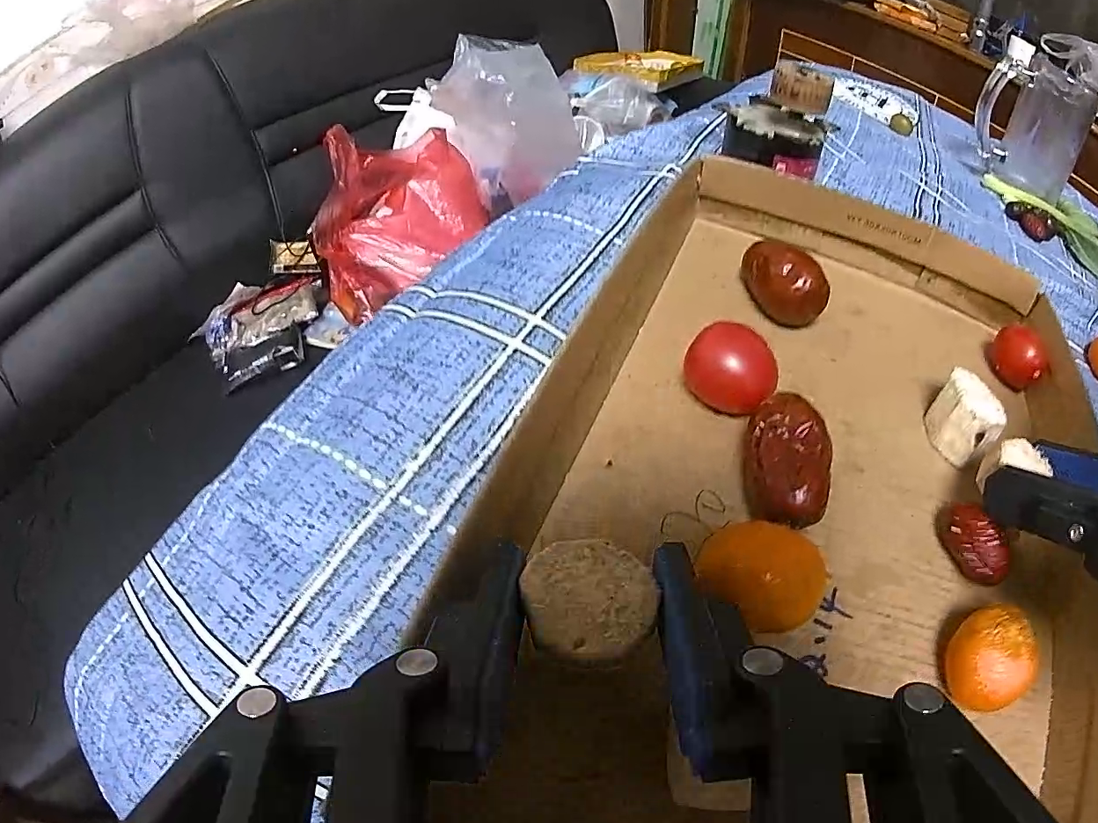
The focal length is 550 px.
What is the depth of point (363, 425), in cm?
16.6
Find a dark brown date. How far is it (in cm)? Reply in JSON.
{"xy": [787, 451], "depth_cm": 14.8}
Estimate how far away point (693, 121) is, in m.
0.328
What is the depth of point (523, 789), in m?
0.109
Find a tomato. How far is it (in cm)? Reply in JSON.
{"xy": [728, 364], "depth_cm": 16.8}
